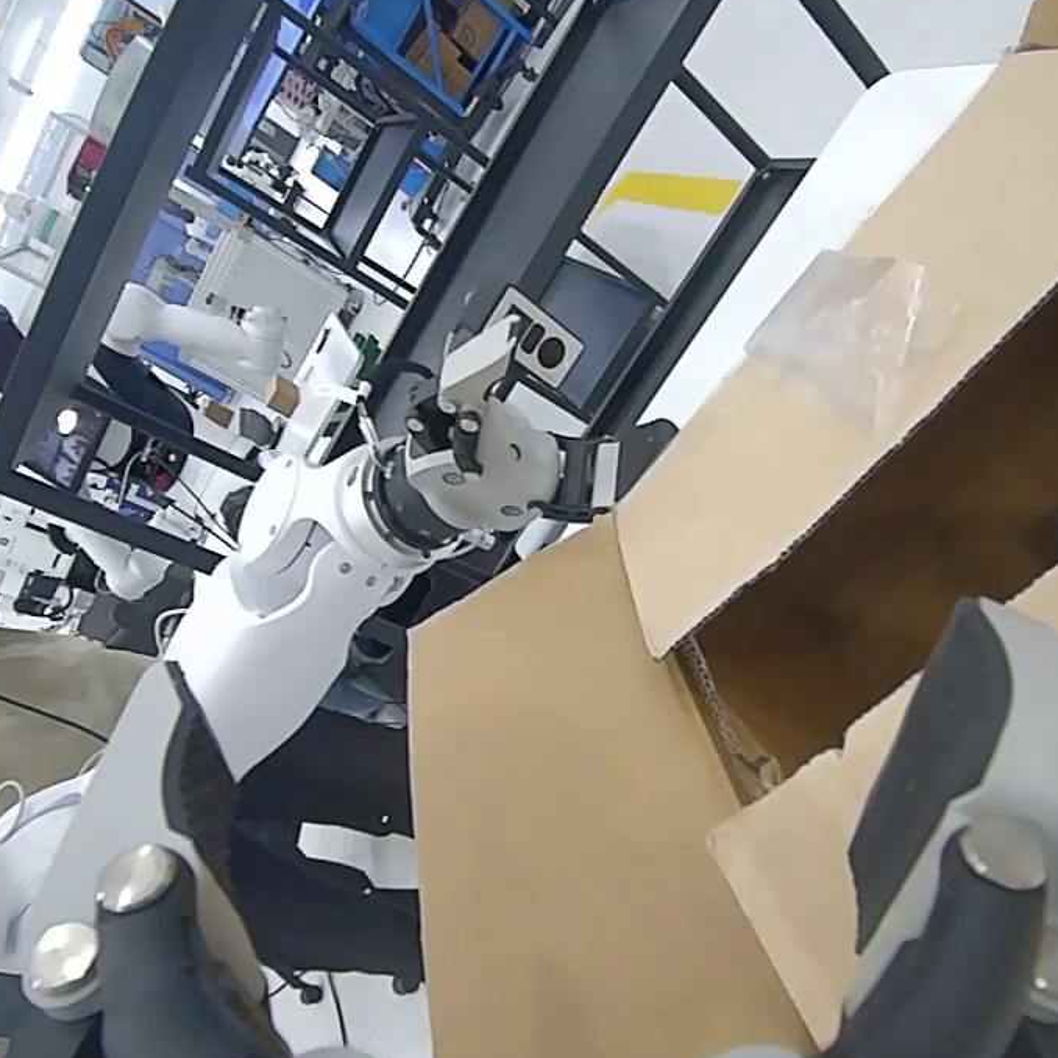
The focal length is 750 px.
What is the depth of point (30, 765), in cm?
73.4
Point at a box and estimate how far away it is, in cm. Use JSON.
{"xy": [587, 919], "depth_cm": 23.2}
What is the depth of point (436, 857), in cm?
27.0
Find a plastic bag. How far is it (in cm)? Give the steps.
Location: (851, 323)
Opposite edges: (816, 396), (900, 261)
Apparent size = √((900 − 816)² + (396 − 261)²) = 159 px
Real size ≈ 5.4 cm
Distance from the camera = focal length × real size ÷ apparent size = 750 × 5.4 ÷ 159 = 25.5 cm
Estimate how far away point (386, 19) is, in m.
2.42
